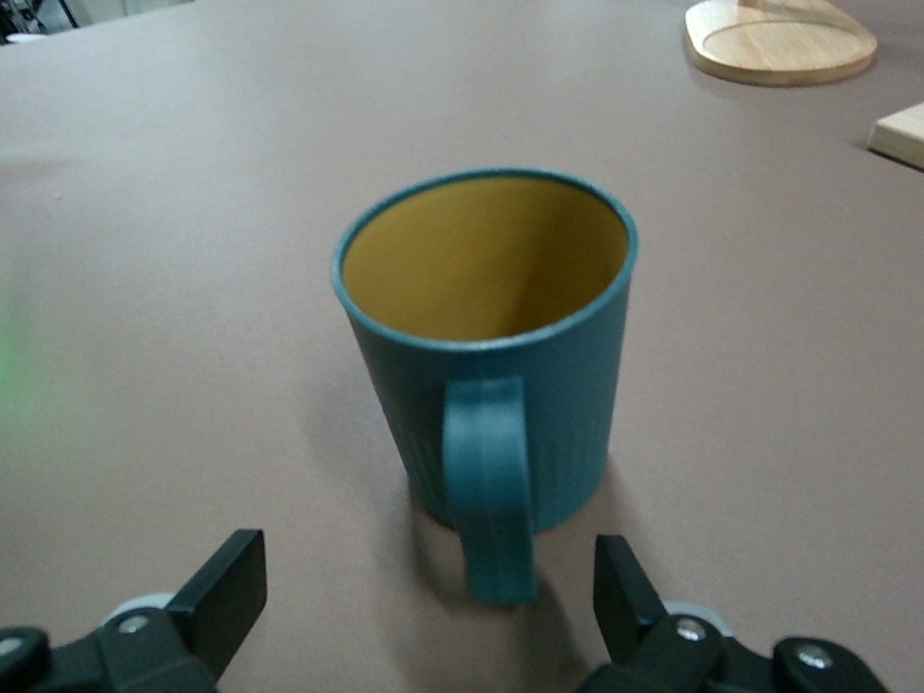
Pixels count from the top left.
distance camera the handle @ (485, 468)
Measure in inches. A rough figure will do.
It's roughly 5 in from the lens.
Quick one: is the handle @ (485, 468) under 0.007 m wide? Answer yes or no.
No.
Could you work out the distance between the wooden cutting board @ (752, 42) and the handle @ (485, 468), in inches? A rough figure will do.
Somewhere around 20 in.
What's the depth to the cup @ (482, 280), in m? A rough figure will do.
The camera is 0.21 m from the cup @ (482, 280).
